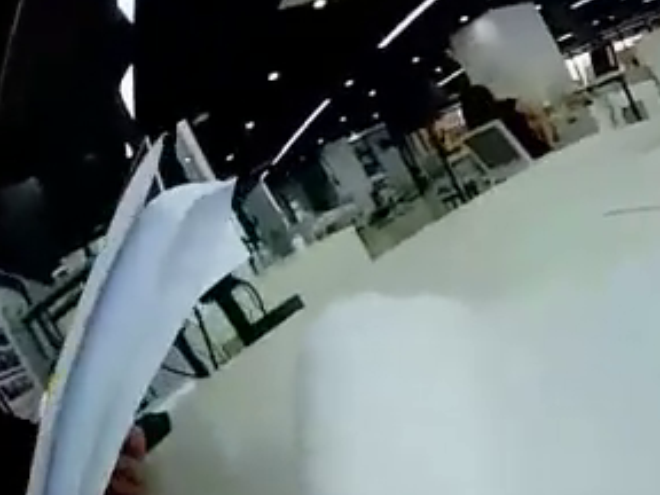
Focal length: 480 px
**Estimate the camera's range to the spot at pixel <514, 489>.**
approx. 12.7 cm

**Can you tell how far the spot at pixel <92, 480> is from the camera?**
approx. 16.1 cm

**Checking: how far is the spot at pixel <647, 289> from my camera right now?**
approx. 19.4 cm

